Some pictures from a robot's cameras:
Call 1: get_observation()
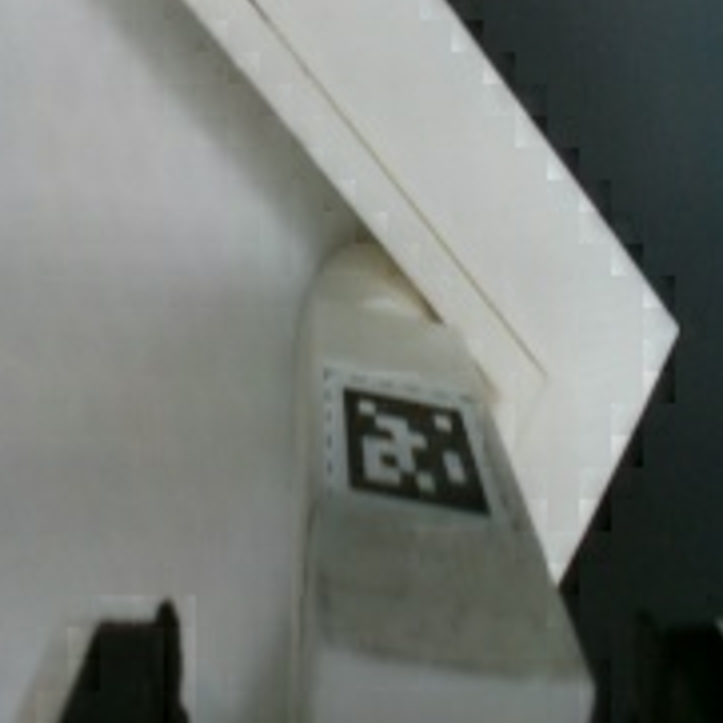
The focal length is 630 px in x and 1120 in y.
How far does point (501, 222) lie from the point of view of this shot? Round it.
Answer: 12 cm
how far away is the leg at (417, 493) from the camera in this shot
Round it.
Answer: 9 cm
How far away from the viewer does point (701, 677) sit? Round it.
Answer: 8 cm
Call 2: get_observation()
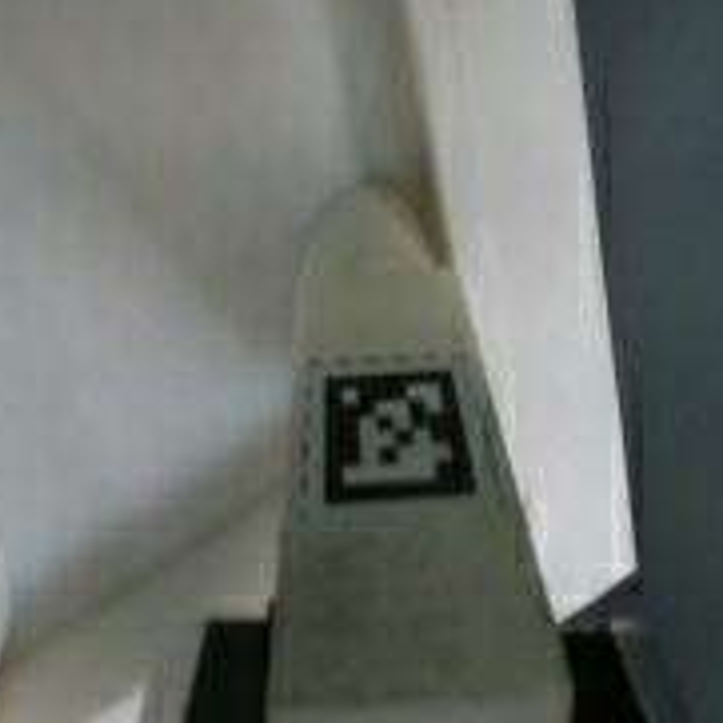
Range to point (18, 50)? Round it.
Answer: 13 cm
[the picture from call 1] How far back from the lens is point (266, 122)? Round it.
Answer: 14 cm
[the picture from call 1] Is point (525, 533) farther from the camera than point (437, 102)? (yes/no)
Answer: no
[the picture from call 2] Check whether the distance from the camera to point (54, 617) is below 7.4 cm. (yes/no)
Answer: no
